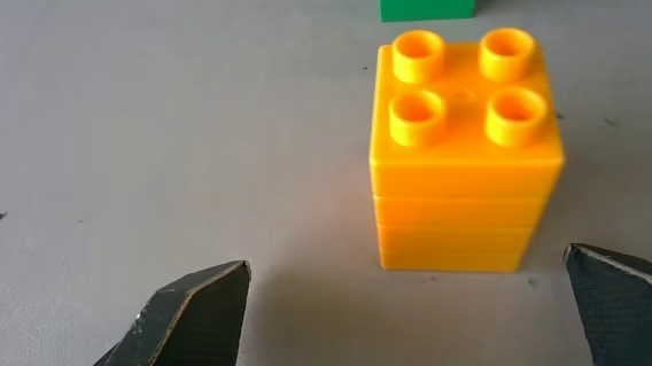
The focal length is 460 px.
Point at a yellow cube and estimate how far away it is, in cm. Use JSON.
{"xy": [465, 155], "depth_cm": 7.5}
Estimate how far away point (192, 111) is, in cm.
13.5
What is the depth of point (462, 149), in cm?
7.5
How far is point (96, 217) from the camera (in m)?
0.118
